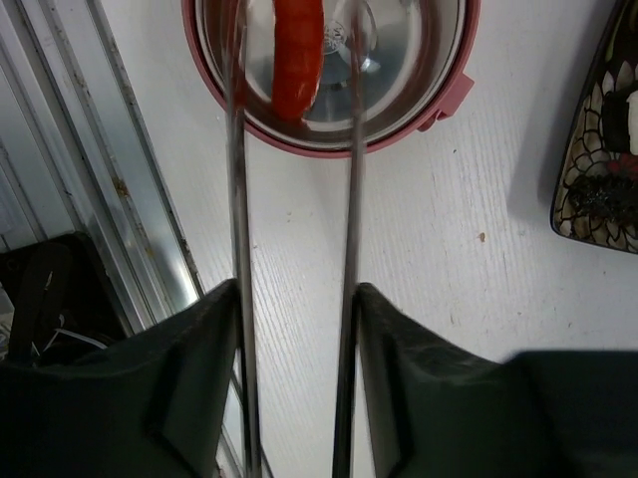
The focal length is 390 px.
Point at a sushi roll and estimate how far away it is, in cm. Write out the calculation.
Pixel: (619, 114)
Opposite edges: (619, 91), (619, 151)
Size in the image = 151 - 91 = 60 px
Physical size ≈ 3.8 cm
Distance = focal length × physical size / size in the image = 390 × 3.8 / 60 = 24.7 cm
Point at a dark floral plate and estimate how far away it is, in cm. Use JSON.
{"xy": [594, 208], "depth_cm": 25.5}
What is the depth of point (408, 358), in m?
0.073
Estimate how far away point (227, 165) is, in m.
0.269
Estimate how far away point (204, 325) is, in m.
0.098
